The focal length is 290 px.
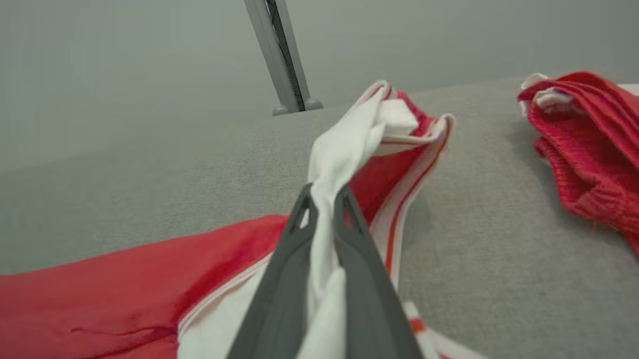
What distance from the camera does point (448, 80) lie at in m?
0.59

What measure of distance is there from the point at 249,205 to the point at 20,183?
1.391 feet

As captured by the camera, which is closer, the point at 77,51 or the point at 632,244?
the point at 632,244

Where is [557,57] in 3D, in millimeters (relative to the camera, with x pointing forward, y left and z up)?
(535, -476, 246)

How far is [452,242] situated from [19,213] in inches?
18.20

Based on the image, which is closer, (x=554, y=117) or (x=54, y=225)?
(x=554, y=117)

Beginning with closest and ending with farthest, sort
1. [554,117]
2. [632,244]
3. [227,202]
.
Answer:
[632,244], [554,117], [227,202]

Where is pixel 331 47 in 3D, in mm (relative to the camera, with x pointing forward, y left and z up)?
(573, -25, 270)

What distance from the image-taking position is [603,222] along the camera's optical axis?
0.14 metres

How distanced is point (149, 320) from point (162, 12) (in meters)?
0.59

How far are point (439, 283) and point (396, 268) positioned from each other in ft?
0.07

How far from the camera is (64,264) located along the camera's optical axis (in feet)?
0.70

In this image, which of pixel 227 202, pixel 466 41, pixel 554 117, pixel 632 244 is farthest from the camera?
pixel 466 41

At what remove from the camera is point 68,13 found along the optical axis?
1.786 ft

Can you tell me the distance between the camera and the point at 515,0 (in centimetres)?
48.6

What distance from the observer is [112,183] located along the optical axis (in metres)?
0.32

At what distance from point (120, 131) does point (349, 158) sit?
0.80 metres

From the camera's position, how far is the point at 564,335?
0.12 meters

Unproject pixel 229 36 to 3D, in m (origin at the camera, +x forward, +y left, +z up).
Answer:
(0.566, 0.179, 0.287)

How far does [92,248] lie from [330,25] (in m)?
0.52

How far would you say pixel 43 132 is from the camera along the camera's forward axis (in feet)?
2.37

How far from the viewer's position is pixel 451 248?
0.16 metres

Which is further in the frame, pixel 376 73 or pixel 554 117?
pixel 376 73
